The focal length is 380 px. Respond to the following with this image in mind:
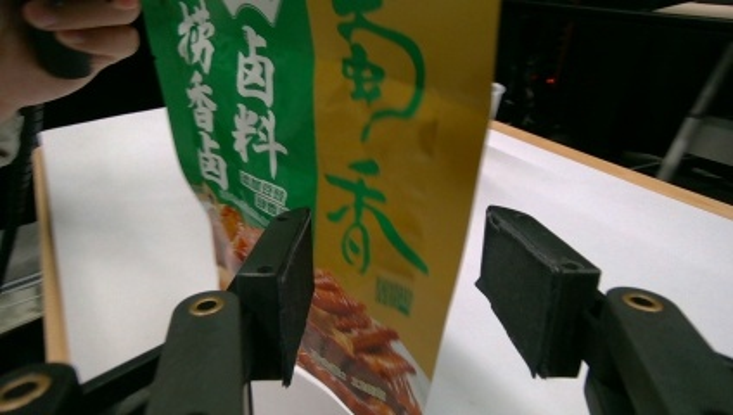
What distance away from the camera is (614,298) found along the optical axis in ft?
0.21

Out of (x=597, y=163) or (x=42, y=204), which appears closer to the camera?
(x=42, y=204)

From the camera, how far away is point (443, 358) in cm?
23.0

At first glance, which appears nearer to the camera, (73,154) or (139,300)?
(139,300)

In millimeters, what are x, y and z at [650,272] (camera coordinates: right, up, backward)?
(224, -51, -292)

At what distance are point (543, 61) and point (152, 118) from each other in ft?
6.29

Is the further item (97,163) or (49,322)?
(97,163)

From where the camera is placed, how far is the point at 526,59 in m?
1.84

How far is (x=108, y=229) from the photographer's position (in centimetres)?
33.3

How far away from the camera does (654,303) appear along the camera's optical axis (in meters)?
0.06

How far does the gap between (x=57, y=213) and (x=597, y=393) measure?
43.9 cm

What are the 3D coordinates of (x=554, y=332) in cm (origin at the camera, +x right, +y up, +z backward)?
(3.6, -2.4, -7.2)

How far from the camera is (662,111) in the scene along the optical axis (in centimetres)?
168.0

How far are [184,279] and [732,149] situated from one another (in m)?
1.78

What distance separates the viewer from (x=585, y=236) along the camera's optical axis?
329 millimetres

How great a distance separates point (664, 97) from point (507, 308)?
6.847 feet

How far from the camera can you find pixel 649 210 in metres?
0.36

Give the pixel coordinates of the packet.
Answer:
[363, 173]
